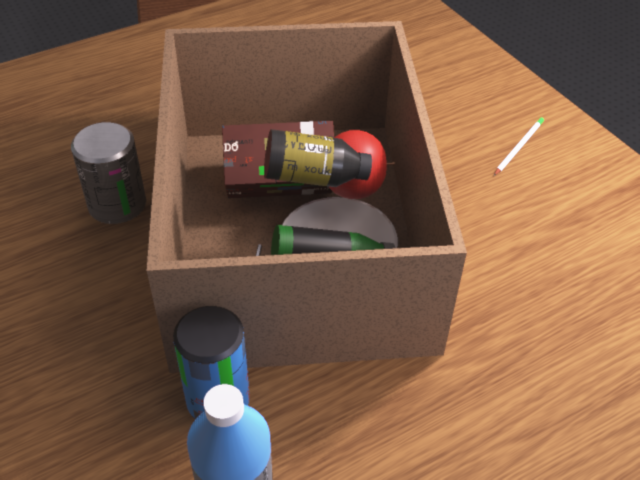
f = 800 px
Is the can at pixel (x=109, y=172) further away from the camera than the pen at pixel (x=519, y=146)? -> No
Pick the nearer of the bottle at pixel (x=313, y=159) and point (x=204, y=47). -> The bottle at pixel (x=313, y=159)
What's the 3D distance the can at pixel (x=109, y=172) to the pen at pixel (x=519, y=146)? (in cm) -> 56 cm
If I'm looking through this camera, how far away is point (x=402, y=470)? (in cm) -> 79 cm
